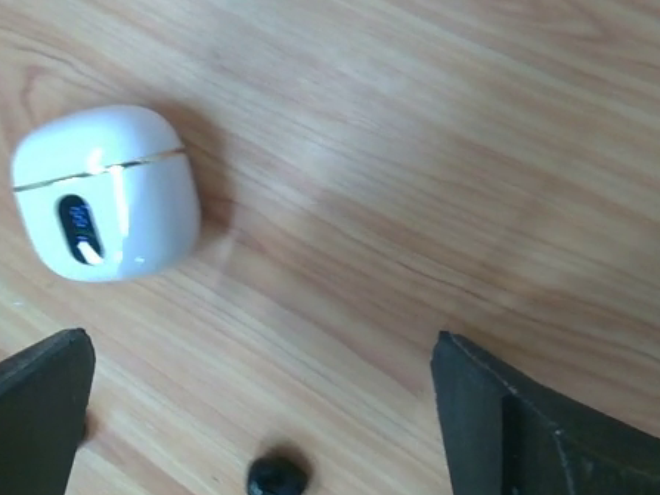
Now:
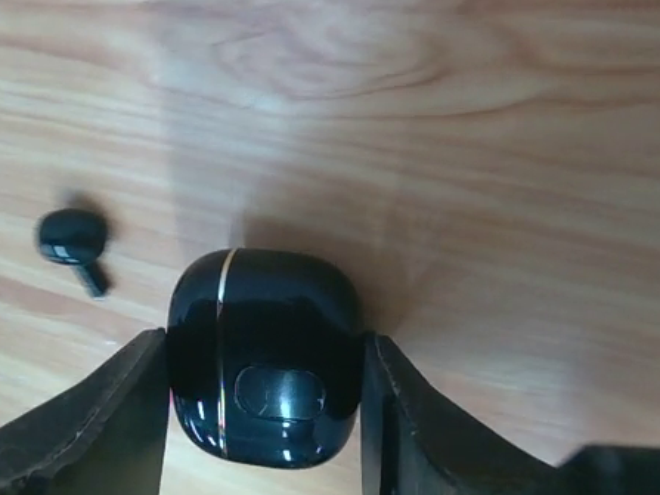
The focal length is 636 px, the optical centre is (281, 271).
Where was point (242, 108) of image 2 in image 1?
hidden
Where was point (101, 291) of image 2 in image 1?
out of view
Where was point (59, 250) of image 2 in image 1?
[262, 494]
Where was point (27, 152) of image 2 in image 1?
[266, 396]
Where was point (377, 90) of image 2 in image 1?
out of view
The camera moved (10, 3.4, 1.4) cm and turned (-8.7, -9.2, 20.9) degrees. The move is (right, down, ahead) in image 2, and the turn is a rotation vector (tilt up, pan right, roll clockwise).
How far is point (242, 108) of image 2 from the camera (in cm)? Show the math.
Same point in image 1: hidden, so can't triangulate
Estimated depth ~ 13.1 cm
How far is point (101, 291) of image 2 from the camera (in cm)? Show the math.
Same point in image 1: out of view, so can't triangulate
Estimated depth ~ 18.6 cm
